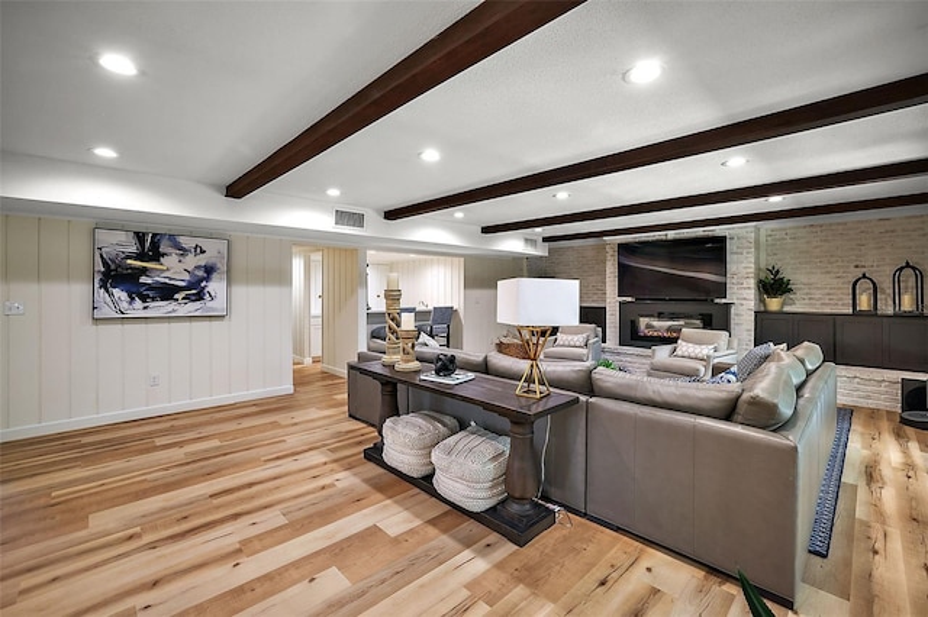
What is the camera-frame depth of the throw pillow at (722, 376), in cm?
303.9
